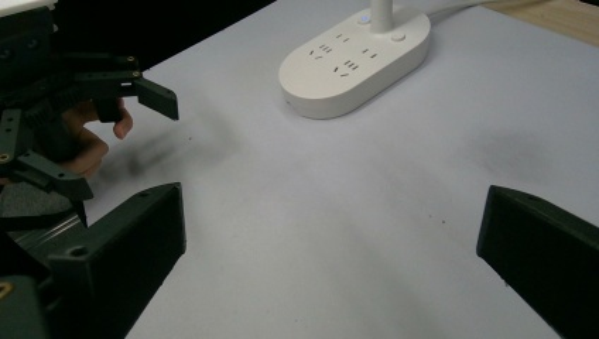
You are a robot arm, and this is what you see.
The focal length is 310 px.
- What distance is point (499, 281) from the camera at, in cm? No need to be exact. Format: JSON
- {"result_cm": 20}
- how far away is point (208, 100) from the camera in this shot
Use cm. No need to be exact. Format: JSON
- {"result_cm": 38}
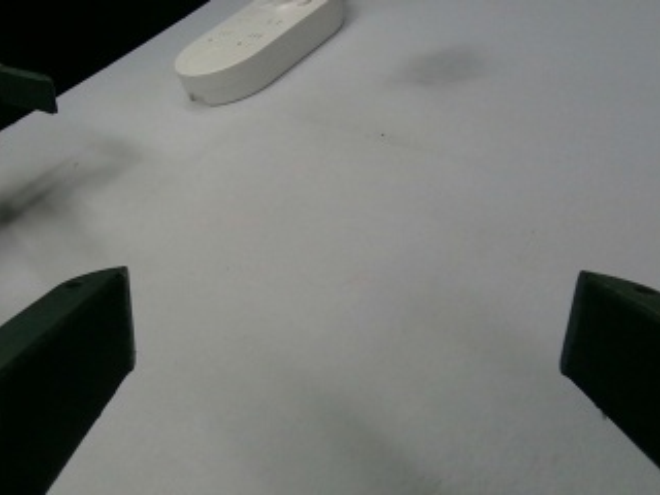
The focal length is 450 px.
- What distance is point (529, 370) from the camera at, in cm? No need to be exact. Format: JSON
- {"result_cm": 17}
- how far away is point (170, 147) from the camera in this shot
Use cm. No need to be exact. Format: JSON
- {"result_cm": 36}
